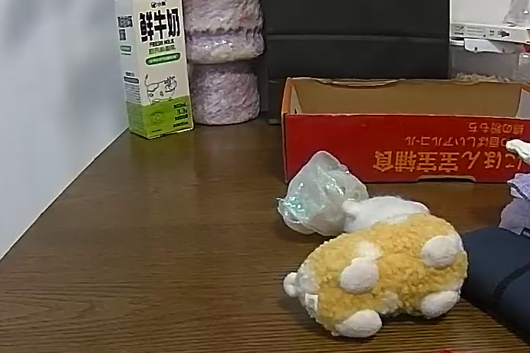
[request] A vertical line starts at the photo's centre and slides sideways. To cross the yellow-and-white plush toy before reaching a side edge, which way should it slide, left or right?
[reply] right
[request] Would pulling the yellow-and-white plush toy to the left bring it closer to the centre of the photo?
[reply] yes
